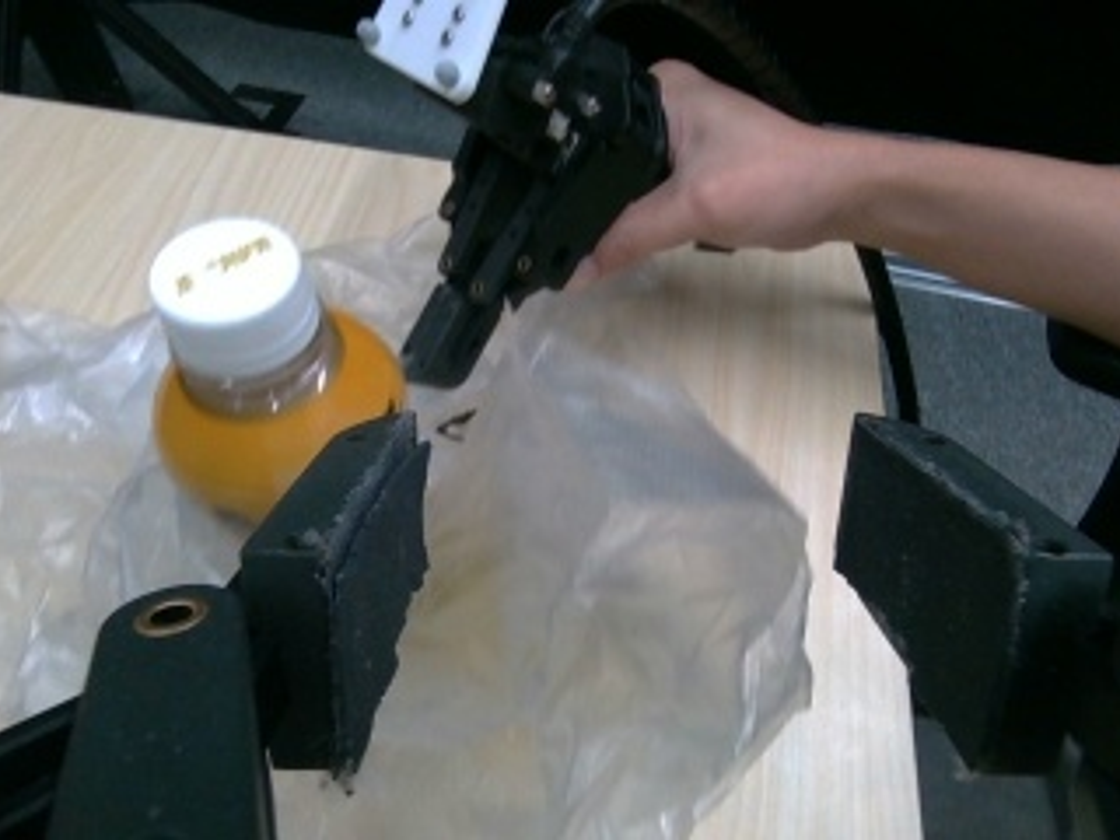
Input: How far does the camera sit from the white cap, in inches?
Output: 5.8
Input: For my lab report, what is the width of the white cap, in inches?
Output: 1.1
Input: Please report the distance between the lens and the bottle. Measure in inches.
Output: 6.3
